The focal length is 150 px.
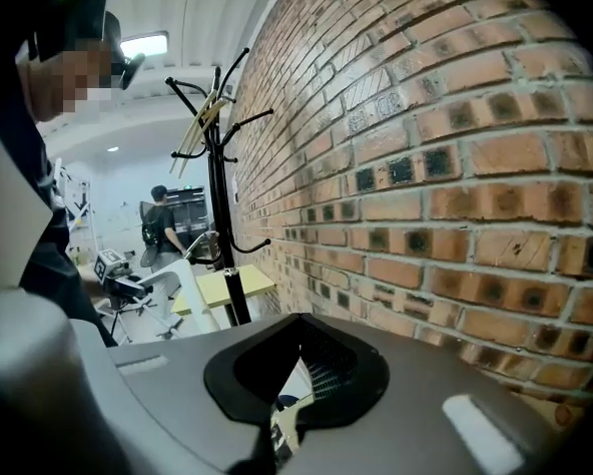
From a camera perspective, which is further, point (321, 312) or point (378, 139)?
point (321, 312)

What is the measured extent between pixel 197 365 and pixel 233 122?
6.095 ft

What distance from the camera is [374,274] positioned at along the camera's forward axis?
296 mm

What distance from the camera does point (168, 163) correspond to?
4.388 metres

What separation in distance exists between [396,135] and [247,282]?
3.455 ft

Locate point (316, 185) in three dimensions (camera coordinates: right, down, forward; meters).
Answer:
(0.055, -0.147, 0.414)

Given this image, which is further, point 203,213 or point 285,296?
point 203,213

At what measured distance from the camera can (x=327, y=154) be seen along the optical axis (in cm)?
34.9

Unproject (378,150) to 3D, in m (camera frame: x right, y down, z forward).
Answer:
(0.149, -0.161, 0.237)

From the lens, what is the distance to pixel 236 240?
210.6cm

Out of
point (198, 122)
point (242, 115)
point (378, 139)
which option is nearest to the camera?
point (378, 139)

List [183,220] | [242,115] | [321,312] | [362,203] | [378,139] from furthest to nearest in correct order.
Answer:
[183,220] → [242,115] → [321,312] → [362,203] → [378,139]

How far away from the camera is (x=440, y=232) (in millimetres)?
174

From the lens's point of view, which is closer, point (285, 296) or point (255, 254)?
point (285, 296)

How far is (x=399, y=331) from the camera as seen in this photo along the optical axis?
24.9 centimetres

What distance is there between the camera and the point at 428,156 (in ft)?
0.546

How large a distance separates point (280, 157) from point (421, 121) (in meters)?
0.496

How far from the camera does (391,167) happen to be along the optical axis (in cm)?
22.4

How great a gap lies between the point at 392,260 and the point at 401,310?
4.17 inches

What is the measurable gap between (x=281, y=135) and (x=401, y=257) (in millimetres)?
568

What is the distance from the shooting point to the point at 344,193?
0.332m

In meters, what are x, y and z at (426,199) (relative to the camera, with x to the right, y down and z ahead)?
(0.199, -0.059, 0.185)

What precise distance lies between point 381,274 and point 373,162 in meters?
0.221
